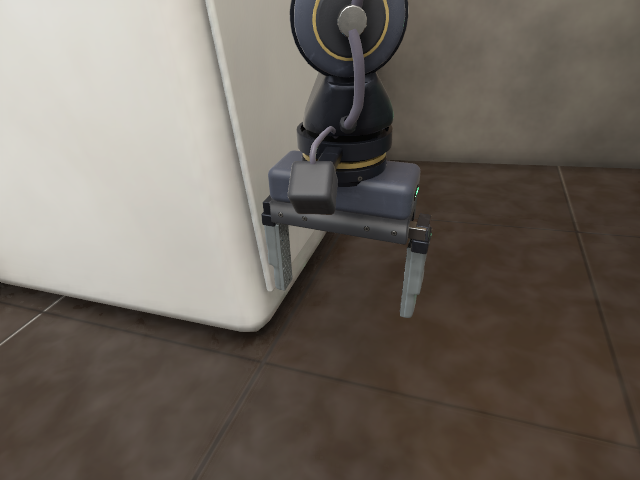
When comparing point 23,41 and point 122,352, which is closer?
point 23,41

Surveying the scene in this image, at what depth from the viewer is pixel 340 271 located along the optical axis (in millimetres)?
599

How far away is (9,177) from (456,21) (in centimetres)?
75.8

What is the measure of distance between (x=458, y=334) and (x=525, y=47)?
577 mm

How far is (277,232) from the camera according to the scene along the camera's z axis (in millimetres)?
357

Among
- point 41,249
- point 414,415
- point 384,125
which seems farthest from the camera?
point 41,249

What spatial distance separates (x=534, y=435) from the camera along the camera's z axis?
363 millimetres

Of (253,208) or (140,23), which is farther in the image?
(253,208)

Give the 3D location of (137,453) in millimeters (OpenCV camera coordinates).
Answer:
(-173, 203, 386)

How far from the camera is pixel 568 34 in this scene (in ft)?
2.339

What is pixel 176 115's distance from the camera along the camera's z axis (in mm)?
351

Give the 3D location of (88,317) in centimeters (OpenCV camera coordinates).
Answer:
(-32.2, 10.8, 56.7)

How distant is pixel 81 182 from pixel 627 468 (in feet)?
1.892

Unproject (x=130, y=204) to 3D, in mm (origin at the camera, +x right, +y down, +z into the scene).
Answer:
(-201, -38, 432)

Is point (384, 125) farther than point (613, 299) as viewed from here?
No

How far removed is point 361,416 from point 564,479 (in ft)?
0.566

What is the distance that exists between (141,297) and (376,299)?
0.993 feet

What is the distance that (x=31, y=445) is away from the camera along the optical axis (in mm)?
405

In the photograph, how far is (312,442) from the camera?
378mm

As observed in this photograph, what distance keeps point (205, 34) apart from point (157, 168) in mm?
132

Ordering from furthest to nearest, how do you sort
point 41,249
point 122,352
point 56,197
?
point 41,249 > point 122,352 > point 56,197

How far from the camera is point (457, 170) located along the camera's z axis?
861mm

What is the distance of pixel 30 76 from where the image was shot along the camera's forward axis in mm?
385
